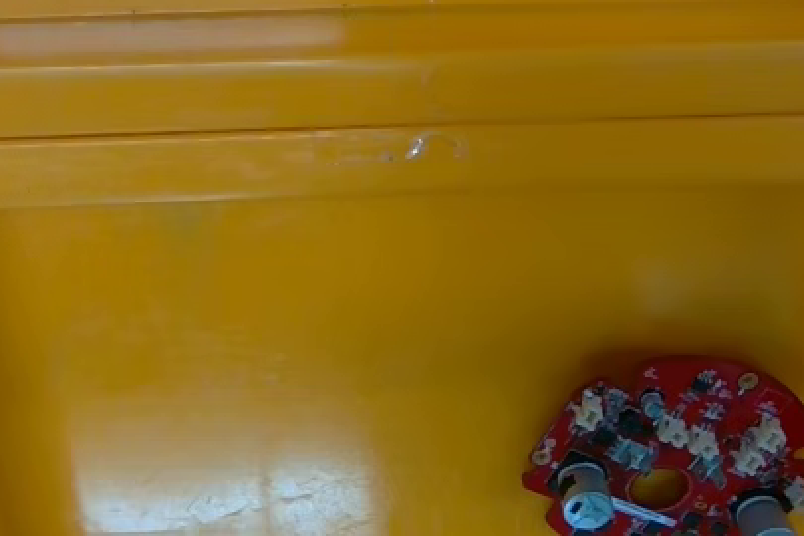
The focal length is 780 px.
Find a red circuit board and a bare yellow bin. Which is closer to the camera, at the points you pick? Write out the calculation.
Red circuit board: pixel (729, 409), depth ≈ 24.3 cm
Bare yellow bin: pixel (282, 141), depth ≈ 16.2 cm
Compare the depths: 16.2 < 24.3
Closer: bare yellow bin
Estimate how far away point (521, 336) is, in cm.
24.8
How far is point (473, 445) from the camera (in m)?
0.26
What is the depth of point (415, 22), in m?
0.20
